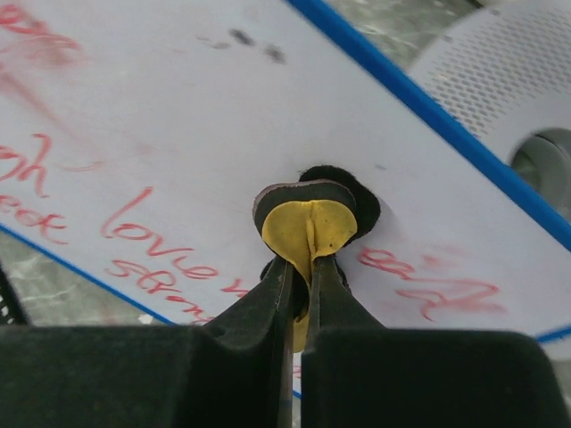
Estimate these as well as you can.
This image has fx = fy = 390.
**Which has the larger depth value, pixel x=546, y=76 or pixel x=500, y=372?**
pixel x=546, y=76

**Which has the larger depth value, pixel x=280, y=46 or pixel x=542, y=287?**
pixel x=542, y=287

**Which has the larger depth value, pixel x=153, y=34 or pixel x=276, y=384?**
pixel x=153, y=34

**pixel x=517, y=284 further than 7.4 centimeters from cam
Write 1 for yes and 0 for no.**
1

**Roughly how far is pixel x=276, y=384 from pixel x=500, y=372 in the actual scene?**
4.1 centimeters

